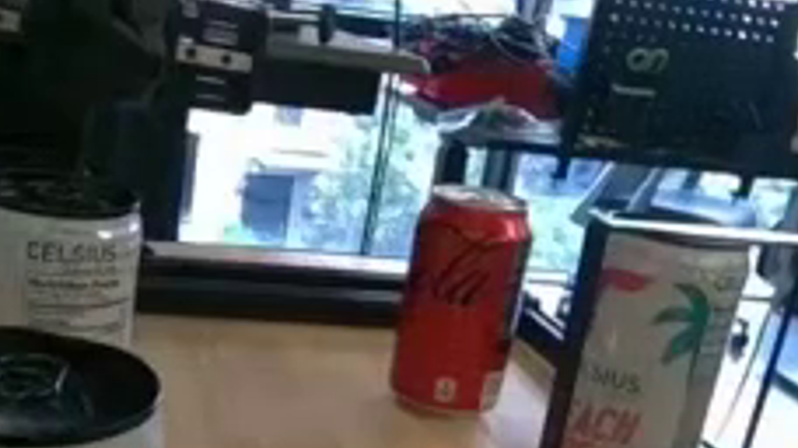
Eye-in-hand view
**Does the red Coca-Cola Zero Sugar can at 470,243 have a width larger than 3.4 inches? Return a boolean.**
False

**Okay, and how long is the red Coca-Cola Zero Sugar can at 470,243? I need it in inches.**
Somewhere around 4.9 inches.

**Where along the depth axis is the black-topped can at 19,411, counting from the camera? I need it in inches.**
I'd estimate 7.9 inches.

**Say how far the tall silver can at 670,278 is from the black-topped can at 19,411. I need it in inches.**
About 11.8 inches apart.

